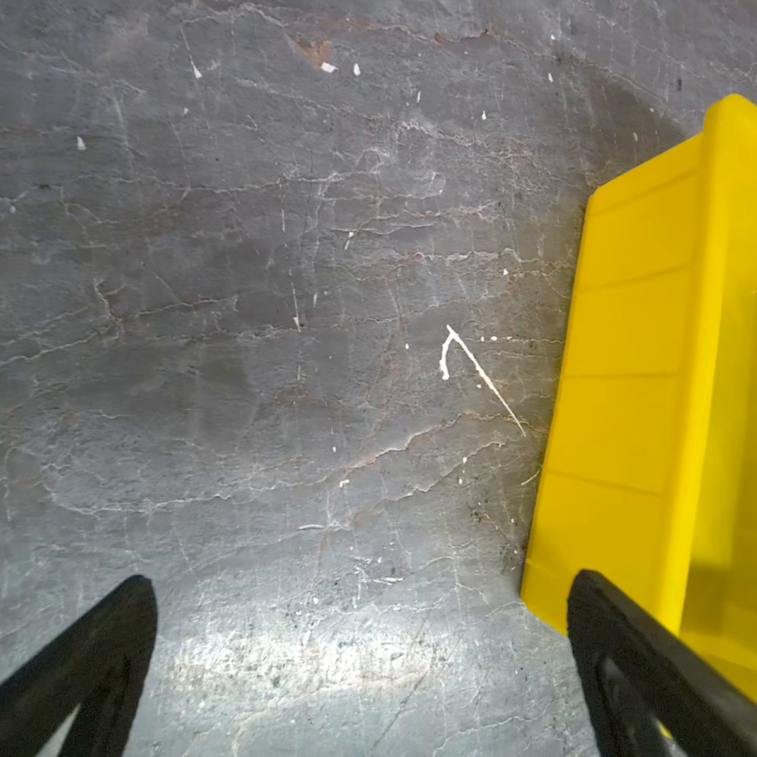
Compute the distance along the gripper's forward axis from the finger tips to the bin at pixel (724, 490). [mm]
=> 147 millimetres
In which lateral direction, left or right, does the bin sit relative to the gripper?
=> right
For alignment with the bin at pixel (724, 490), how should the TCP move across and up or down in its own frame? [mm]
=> right 237 millimetres; down 107 millimetres
